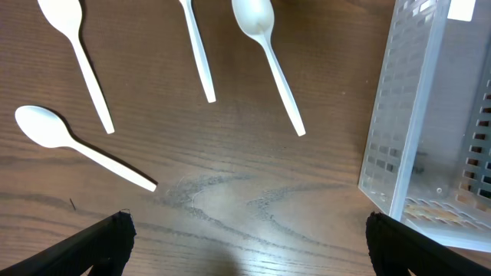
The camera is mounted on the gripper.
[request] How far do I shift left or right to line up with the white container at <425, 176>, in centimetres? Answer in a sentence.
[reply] In the left-right direction, the white container at <425, 176> is displaced from the claw by 19.6 centimetres to the right.
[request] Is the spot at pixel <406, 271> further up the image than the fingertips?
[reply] No.
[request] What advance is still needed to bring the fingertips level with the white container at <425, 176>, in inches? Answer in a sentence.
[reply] The remaining forward travel before the fingers are even with the white container at <425, 176> is 6.1 inches.
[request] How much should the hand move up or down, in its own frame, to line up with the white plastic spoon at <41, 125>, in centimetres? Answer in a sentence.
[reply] The TCP, moving up or down in the tool frame to center on the white plastic spoon at <41, 125>, needs to go 3.1 centimetres down.
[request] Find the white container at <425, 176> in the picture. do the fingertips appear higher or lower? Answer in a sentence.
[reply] The fingertips are lower in the picture.
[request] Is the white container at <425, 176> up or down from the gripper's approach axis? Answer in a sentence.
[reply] To aim directly at the white container at <425, 176>, the end effector must shift, in its own frame, down.
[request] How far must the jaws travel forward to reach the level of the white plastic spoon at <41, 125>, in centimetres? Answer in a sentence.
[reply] The approach-axis offset between the TCP and the white plastic spoon at <41, 125> is 17.2 centimetres.
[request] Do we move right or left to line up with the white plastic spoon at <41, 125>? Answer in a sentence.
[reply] The side of the gripper that the white plastic spoon at <41, 125> is on is the left.
